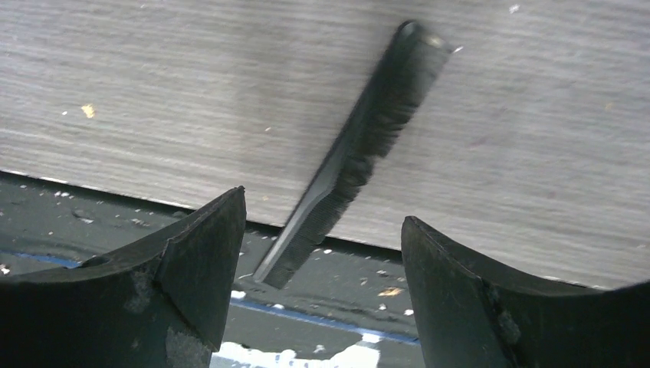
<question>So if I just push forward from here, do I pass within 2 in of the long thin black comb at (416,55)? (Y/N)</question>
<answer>N</answer>
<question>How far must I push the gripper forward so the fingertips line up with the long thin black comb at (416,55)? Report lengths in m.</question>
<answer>about 0.049 m</answer>
